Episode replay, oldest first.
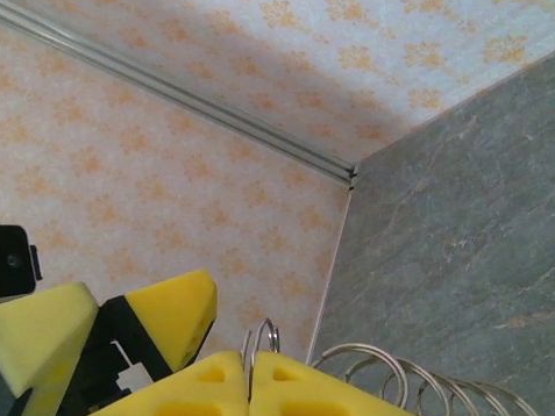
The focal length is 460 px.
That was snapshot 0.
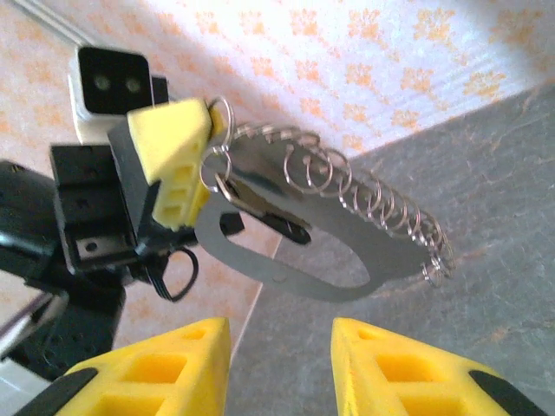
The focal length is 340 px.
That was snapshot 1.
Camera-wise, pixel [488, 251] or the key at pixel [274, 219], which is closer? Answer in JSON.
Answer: {"value": "key at pixel [274, 219]"}
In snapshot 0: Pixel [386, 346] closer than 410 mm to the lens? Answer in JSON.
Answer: {"value": false}
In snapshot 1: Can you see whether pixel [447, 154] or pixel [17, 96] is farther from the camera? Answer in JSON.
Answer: {"value": "pixel [17, 96]"}
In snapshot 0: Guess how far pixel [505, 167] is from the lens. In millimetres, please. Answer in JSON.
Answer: {"value_mm": 529}
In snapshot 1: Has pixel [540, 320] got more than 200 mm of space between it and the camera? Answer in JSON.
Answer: {"value": true}
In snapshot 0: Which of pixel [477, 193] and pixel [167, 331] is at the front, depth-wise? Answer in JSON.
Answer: {"value": "pixel [167, 331]"}
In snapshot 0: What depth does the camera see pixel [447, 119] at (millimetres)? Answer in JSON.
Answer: {"value_mm": 673}
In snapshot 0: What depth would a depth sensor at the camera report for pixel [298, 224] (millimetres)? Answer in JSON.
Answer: {"value_mm": 904}
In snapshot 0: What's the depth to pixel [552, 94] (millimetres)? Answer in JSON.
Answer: {"value_mm": 508}
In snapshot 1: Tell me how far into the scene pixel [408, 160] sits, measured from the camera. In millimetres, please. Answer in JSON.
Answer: {"value_mm": 610}
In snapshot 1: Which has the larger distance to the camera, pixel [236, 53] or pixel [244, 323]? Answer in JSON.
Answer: {"value": "pixel [244, 323]"}
